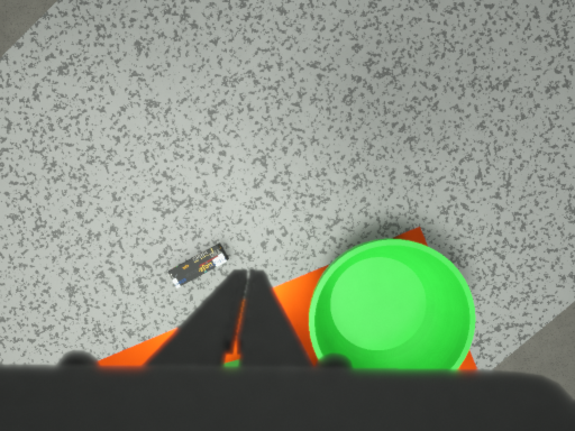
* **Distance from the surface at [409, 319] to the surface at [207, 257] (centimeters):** 21.5
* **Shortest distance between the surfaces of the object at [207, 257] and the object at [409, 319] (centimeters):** 9.1
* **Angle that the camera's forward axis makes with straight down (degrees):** 4
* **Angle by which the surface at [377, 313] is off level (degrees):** 0
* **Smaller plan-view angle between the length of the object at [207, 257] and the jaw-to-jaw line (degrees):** 30
